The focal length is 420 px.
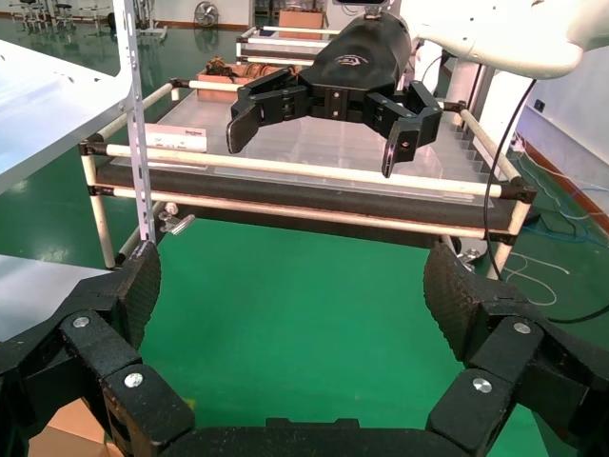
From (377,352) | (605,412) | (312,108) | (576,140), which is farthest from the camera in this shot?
(576,140)

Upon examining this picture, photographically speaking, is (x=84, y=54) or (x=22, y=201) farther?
(x=84, y=54)

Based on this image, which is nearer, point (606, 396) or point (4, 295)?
point (606, 396)

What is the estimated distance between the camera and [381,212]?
3.401ft

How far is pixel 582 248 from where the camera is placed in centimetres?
234.7

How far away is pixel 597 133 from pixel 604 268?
3.102 ft

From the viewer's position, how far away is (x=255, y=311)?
0.645 meters

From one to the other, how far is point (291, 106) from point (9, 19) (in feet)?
20.324

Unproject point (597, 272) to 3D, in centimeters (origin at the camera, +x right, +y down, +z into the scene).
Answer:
(145.7, 22.2, 217.3)

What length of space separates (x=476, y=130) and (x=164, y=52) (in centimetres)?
370.8

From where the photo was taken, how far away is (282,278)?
0.716 m

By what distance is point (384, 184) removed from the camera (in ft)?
3.490

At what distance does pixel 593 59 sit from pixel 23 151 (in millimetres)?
3297

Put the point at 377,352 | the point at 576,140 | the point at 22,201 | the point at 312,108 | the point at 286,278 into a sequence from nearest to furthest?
1. the point at 312,108
2. the point at 377,352
3. the point at 286,278
4. the point at 22,201
5. the point at 576,140

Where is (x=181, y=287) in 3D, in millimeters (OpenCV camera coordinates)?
(-205, 97, 672)

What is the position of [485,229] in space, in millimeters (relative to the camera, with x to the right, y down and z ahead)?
(416, 4, 989)

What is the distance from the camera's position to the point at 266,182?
1.047m

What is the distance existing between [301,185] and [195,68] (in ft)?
10.402

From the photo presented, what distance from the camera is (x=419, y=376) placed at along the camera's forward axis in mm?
578

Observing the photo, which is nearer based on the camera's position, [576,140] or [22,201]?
[22,201]

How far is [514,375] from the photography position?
0.298 ft

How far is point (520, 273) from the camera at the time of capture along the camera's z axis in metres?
2.108

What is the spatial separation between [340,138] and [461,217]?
1.446ft
